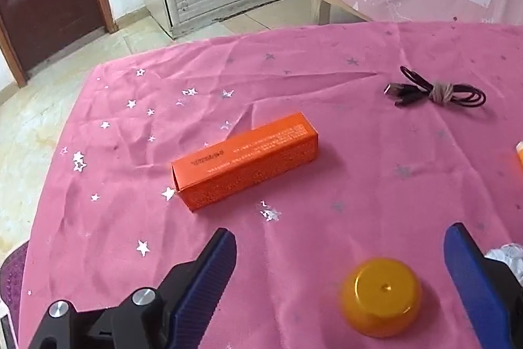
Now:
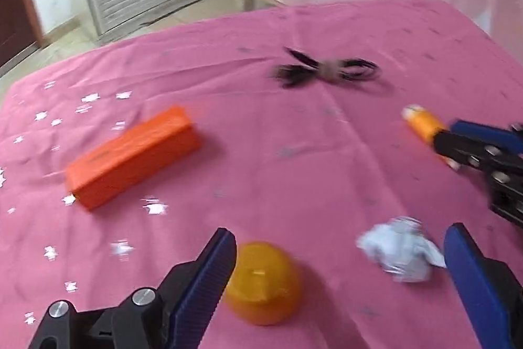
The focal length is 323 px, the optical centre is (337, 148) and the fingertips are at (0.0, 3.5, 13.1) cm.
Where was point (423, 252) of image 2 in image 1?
out of view
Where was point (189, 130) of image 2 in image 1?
[313, 139]
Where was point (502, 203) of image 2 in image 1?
out of view
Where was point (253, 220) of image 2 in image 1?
[371, 235]
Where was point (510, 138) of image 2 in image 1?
out of view
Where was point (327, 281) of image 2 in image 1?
[441, 299]
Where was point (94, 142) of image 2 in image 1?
[196, 138]
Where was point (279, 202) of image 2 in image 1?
[397, 219]
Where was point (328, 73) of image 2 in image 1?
[440, 96]
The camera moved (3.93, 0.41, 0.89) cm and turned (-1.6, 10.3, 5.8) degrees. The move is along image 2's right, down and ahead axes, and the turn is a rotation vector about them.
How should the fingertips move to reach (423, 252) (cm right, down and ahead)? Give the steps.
Same point in image 1: out of view, so can't triangulate
Estimated depth ≈ 14.3 cm
Right of the camera ≈ 4.0 cm
Down from the camera ≈ 4.9 cm
From the fingertips = (right, down, depth) − fingertips = (4.0, 4.9, 14.3) − (0.0, 3.5, 13.1) = (4.0, 1.4, 1.2) cm
Is that point where the fingertips would close? maybe
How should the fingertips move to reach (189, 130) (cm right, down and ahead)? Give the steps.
Same point in image 1: (313, 139)
Lens distortion: too large to triangulate
Estimated depth ≈ 18.4 cm
Right of the camera ≈ -9.2 cm
Down from the camera ≈ -1.1 cm
From the fingertips = (right, down, depth) − fingertips = (-9.2, -1.1, 18.4) − (0.0, 3.5, 13.1) = (-9.2, -4.6, 5.3) cm
Is that point where the fingertips would close? no
